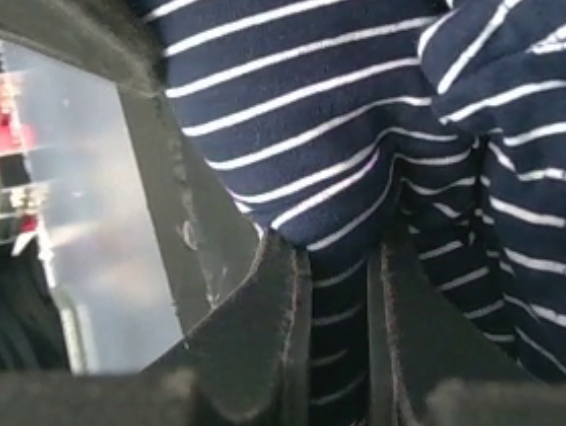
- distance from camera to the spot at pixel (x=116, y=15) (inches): 5
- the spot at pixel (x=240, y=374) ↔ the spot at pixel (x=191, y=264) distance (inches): 10
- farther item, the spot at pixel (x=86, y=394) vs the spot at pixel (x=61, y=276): spot at pixel (x=61, y=276)
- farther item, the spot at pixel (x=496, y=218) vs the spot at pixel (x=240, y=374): spot at pixel (x=496, y=218)
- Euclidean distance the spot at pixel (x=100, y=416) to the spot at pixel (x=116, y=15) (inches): 4
